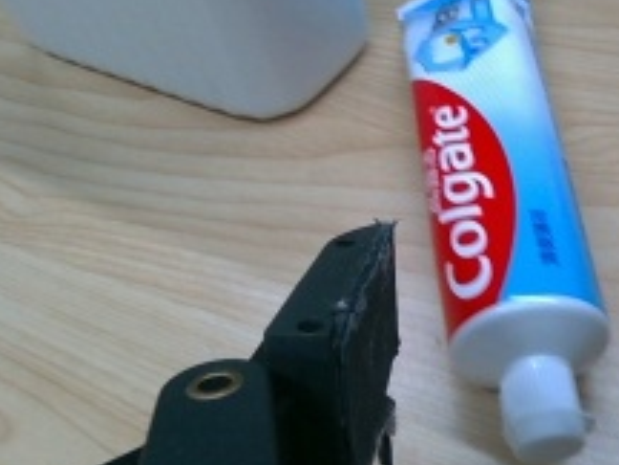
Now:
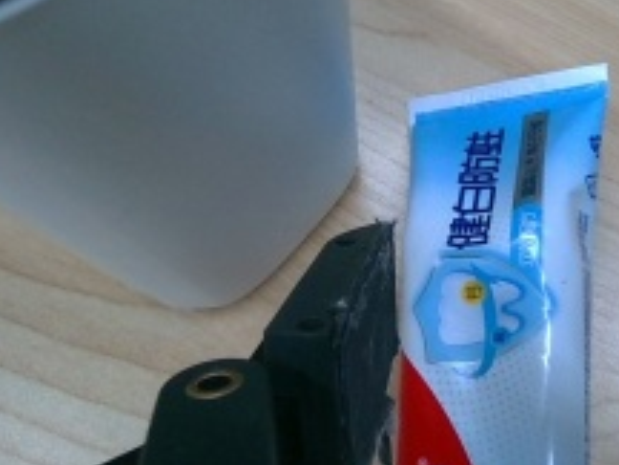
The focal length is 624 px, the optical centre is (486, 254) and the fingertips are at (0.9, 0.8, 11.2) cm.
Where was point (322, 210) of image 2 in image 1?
[341, 65]
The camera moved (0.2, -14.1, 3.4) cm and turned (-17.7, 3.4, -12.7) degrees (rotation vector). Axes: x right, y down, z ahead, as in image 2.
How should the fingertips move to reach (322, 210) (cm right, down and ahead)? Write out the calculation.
Same point in image 1: (341, 65)
Lens distortion: small
Without the rotation = (341, 65) rotated by (17.7, -3.4, 12.7) degrees = (351, -219)
Shift in y = -219 - 210 = -429 px
Pixels from centre = -219 - 254 = -473 px
Depth = (focal length * move down - pixels from centre * move ahead) / shift = (624 * (-14.1) - (-473) * 3.4) / (-429) = (-8798.4 - (-1608.2)) / (-429) = -7190.2 / (-429) = 16.8 cm
Right of the camera = (x - centre x) * depth / focal length = (322 - 486) * 16.8 / 624 = -4.4 cm
Down from the camera = (y - centre y) * depth / focal length = (210 - 254) * 16.8 / 624 = -1.2 cm
Offset = (right, down, depth) - fingertips = (-4.4, -1.2, 16.8) - (0.9, 0.8, 11.2) = (-5.3, -2.0, 5.6) cm
Between the fingers? no
